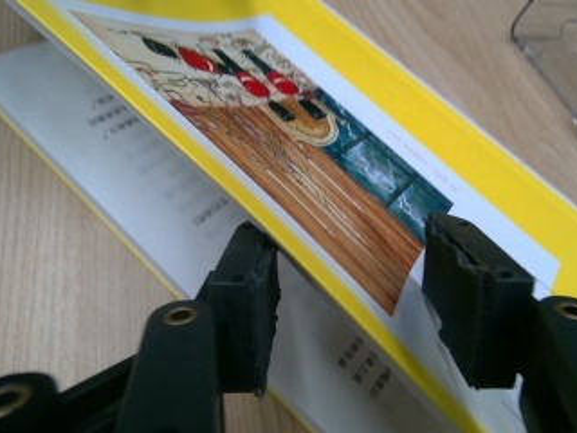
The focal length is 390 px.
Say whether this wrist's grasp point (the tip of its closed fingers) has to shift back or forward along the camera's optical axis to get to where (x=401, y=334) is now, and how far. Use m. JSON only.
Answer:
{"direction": "back", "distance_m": 0.028}

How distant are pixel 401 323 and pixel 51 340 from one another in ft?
0.326

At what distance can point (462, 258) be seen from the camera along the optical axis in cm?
7.5

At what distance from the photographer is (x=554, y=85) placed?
8.99 inches

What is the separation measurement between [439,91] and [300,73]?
92mm

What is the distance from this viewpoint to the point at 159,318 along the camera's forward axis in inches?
2.59

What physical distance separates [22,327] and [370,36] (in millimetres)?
203

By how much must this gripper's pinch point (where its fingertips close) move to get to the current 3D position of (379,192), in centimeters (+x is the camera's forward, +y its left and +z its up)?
(0.8, -1.1, 1.4)

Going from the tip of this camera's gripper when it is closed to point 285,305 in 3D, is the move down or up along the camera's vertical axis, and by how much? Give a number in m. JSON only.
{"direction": "down", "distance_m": 0.024}

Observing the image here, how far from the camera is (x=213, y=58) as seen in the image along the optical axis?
0.125 m

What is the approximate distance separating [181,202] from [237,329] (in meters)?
0.084

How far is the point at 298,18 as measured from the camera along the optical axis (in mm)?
181

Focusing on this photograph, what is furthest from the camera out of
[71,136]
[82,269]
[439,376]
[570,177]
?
[570,177]

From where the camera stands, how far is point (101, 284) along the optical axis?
128 millimetres

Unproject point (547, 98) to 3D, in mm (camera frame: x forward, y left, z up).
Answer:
(223, -156, 71)

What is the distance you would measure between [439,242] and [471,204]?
6.8 centimetres

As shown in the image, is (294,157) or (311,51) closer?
(294,157)

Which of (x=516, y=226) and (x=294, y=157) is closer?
(x=294, y=157)

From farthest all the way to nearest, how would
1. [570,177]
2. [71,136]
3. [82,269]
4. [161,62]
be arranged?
[570,177] → [71,136] → [82,269] → [161,62]

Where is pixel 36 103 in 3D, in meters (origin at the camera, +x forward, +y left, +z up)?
(0.153, 0.093, 0.042)

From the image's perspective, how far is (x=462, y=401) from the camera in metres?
0.080

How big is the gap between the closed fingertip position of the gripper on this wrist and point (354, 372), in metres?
0.049

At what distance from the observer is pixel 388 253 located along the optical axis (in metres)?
0.097

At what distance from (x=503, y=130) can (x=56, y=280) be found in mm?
212

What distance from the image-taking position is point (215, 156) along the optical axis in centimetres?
9.0

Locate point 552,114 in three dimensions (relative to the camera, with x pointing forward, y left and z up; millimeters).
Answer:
(217, -155, 60)

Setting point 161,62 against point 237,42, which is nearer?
point 161,62
